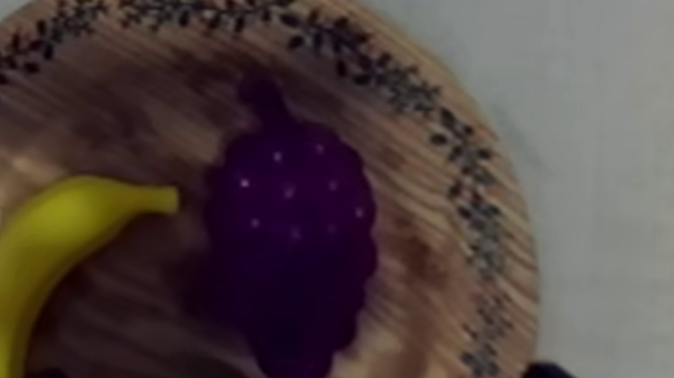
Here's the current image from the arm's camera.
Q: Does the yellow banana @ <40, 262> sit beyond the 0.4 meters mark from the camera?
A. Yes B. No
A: B. No
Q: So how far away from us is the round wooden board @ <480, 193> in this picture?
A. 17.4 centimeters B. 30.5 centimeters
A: B. 30.5 centimeters
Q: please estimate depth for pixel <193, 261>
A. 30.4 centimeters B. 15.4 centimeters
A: A. 30.4 centimeters
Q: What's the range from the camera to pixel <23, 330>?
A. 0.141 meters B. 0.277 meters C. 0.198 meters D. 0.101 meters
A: B. 0.277 meters
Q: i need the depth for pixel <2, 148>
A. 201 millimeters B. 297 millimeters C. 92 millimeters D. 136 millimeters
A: B. 297 millimeters
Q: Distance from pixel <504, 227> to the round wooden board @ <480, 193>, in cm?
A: 1.8 centimeters
